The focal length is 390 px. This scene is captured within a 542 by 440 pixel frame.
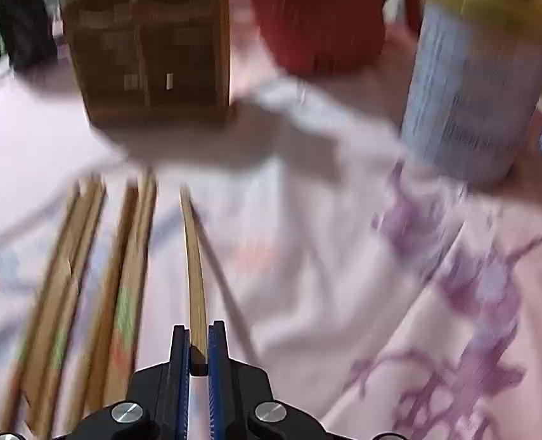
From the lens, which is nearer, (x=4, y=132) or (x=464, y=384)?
(x=464, y=384)

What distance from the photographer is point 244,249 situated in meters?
0.27

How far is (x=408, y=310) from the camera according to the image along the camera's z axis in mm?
241

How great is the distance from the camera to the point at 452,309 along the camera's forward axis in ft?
0.79

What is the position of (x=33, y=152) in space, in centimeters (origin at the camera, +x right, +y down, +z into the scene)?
(-23.6, -7.2, 33.7)

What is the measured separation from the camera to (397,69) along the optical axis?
0.45m

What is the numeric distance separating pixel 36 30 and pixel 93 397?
0.53 meters

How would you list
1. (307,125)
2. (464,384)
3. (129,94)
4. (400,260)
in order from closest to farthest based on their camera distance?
1. (464,384)
2. (400,260)
3. (129,94)
4. (307,125)

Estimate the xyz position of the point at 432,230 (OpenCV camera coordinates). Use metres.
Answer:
(0.129, 0.007, 0.291)

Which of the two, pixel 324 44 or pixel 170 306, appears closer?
pixel 170 306

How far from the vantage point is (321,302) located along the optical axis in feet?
0.79

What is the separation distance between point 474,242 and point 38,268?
0.33 metres

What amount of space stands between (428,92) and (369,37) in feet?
0.42

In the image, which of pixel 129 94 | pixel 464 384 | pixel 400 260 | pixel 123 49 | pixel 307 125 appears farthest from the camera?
pixel 307 125

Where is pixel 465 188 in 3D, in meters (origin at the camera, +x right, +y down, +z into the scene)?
(0.181, -0.030, 0.328)

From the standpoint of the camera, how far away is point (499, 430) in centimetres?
17.7

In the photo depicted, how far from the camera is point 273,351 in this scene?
21.7 centimetres

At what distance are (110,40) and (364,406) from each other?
343mm

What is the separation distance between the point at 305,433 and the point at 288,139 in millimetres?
308

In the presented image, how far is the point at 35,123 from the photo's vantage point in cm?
37.5

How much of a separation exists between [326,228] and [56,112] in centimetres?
32.9

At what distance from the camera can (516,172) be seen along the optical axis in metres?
0.34

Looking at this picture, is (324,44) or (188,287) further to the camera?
(324,44)
